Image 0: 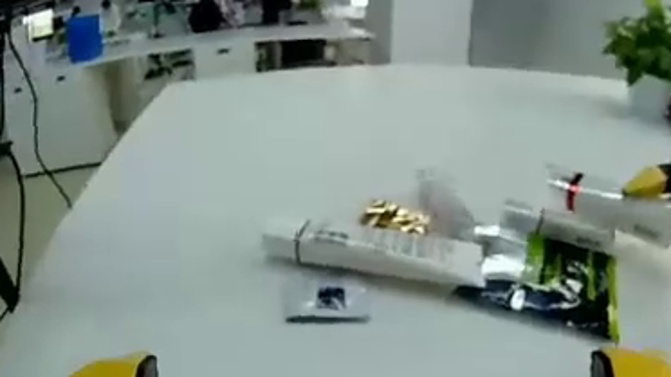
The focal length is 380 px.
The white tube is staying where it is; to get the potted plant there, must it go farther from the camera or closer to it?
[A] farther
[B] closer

[B]

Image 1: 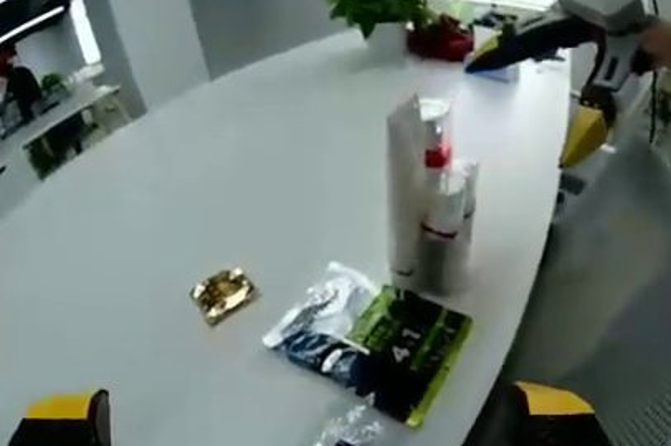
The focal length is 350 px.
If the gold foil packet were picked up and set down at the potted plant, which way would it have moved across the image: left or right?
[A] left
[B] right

[B]

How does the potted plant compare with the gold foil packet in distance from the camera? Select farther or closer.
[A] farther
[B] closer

[A]

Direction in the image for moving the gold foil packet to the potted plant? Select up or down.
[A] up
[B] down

[A]

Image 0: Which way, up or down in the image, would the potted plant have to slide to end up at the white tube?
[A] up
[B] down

[B]

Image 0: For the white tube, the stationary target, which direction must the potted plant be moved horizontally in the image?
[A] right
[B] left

[B]

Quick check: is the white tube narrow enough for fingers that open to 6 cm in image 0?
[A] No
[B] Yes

[B]

